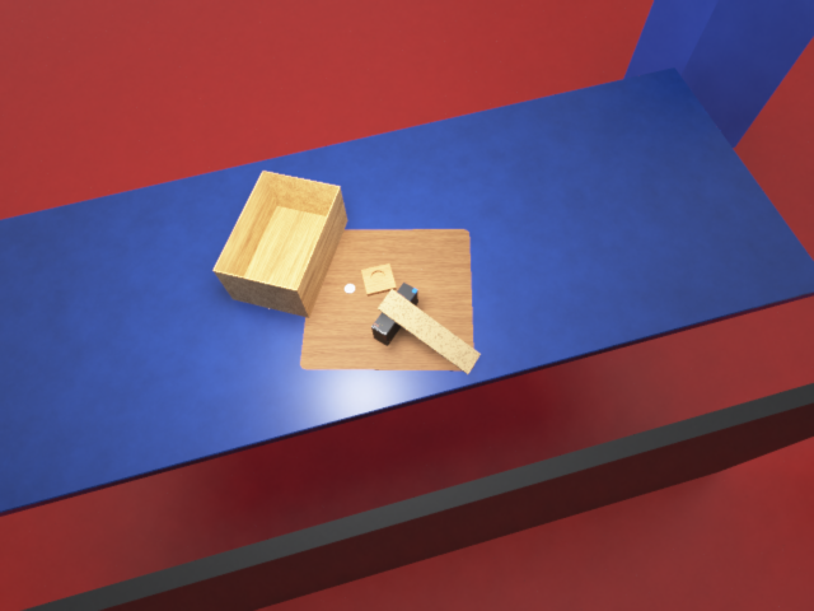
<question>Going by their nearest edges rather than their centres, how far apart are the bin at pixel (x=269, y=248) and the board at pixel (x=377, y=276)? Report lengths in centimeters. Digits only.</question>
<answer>7</answer>
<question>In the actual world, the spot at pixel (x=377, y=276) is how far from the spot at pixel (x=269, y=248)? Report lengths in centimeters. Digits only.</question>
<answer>26</answer>
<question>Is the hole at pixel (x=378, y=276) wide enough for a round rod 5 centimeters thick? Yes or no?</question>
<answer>No.</answer>
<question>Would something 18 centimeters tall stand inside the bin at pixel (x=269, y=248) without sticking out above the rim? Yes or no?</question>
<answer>No.</answer>
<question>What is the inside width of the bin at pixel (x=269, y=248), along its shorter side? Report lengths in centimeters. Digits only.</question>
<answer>17</answer>
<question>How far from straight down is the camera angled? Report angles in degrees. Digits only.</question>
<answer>27</answer>
